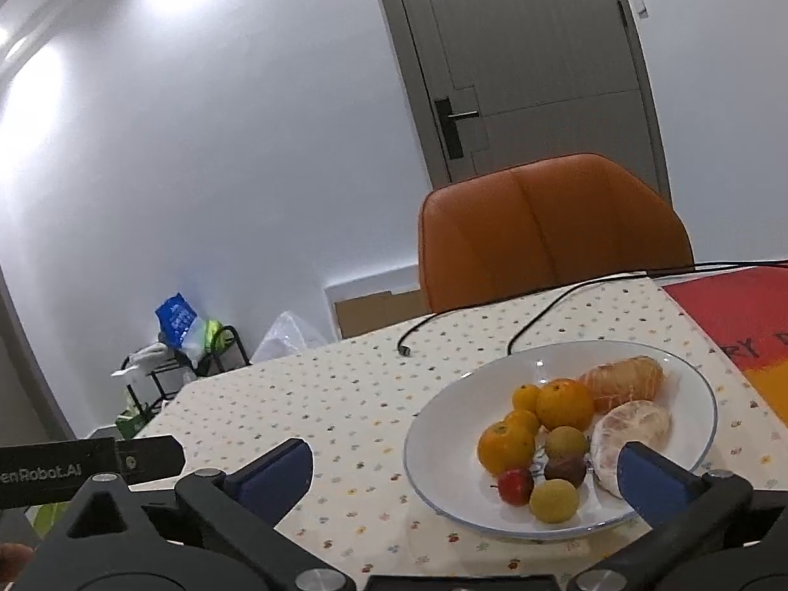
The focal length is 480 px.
**Would the right arm have the shorter reach to the small red fruit @ [514, 483], if arms stood at the photo's left and right edges?**
yes

**Is the small red fruit @ [514, 483] closer to the right or left edge of the photo?**
right

